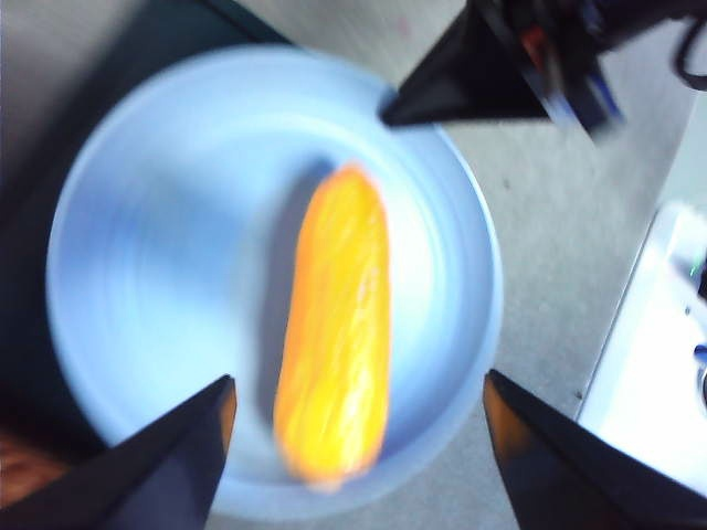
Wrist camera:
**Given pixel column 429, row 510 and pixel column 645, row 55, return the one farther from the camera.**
Pixel column 645, row 55 is the more distant one.

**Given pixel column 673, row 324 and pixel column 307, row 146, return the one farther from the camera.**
Pixel column 673, row 324 is the more distant one.

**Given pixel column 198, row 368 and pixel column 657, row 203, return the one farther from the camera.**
Pixel column 657, row 203 is the more distant one.

